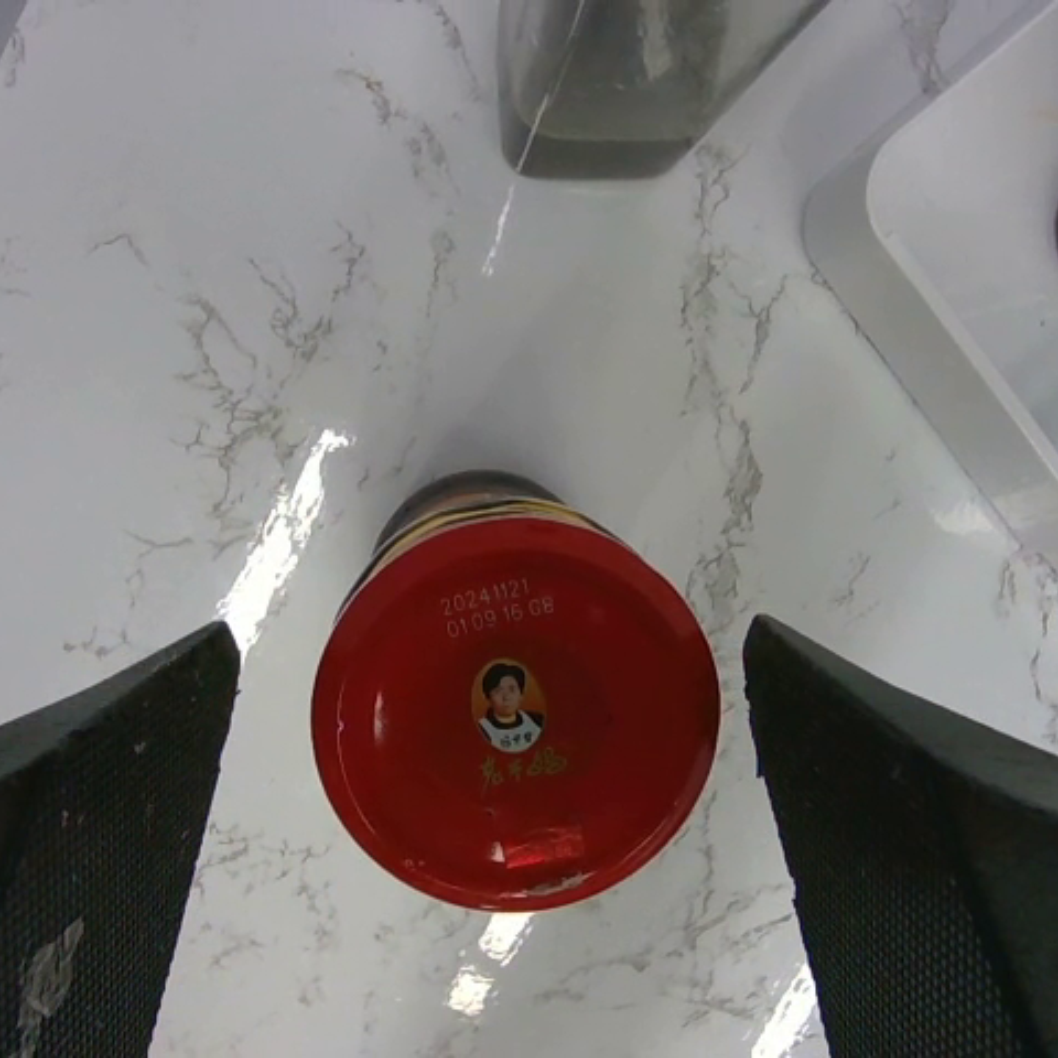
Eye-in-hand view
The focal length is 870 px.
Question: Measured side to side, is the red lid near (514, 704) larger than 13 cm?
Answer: no

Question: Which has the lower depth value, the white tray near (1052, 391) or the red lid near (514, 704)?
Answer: red lid

